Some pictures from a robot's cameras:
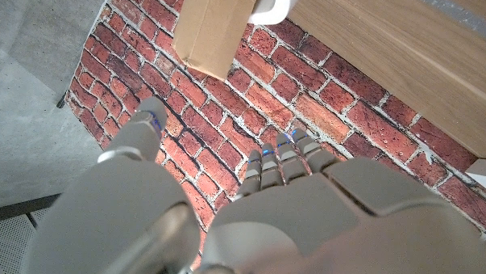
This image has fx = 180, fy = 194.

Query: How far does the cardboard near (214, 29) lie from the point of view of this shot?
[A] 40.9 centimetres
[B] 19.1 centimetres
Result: B
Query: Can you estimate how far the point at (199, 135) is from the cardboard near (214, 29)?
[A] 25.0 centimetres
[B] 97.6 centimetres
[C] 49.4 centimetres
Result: C
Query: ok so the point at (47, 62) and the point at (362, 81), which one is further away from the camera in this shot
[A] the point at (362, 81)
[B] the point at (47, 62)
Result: B
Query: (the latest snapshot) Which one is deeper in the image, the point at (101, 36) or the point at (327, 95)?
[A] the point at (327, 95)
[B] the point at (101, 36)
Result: B
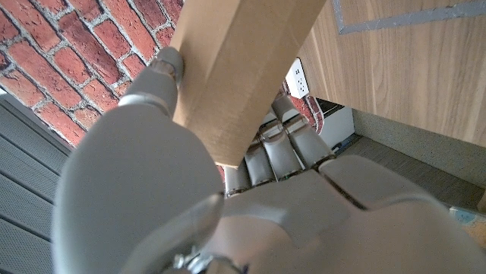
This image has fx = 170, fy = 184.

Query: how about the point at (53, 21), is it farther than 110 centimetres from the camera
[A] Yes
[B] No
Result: B
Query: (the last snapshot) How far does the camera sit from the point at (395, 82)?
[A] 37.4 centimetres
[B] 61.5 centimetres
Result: A
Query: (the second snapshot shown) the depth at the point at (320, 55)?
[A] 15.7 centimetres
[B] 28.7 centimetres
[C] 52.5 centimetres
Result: C
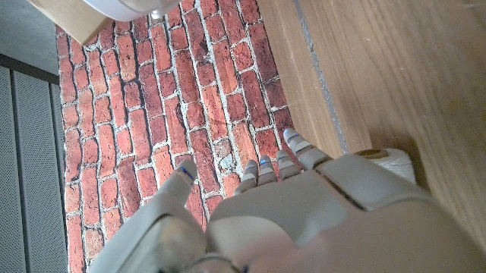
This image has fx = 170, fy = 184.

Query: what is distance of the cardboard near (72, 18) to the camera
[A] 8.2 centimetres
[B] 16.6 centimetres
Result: B
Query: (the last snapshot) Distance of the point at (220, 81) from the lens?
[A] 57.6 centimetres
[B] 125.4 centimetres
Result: A
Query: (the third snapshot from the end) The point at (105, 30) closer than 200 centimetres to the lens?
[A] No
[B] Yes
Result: B
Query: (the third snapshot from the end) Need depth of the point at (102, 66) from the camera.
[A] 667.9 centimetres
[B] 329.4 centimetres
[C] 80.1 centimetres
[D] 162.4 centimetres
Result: C
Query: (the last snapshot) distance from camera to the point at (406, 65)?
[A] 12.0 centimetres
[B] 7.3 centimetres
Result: A
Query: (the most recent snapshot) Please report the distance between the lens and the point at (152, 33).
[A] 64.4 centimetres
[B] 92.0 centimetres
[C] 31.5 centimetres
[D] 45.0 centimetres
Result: A
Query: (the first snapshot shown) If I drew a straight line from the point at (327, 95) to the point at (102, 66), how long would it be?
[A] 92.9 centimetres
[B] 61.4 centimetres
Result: A
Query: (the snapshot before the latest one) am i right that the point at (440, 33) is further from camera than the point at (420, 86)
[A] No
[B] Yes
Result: A
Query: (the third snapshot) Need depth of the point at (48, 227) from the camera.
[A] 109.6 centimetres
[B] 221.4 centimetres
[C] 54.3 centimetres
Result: A
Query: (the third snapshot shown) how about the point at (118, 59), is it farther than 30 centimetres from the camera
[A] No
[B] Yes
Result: B
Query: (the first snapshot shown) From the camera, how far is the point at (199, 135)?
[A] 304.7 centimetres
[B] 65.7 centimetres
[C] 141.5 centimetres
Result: B
